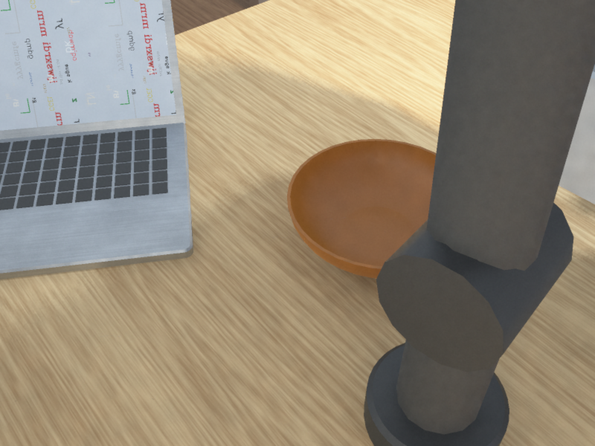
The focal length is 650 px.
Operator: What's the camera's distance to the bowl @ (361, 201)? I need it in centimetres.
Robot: 66.0 cm
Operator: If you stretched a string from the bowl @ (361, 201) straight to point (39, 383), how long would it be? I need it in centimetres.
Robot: 34.2 cm
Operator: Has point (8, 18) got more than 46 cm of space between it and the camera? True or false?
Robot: true
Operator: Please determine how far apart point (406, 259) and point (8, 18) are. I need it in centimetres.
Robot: 55.8 cm
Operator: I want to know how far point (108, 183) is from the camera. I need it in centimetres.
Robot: 66.7 cm
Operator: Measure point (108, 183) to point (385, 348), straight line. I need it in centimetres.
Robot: 33.1 cm
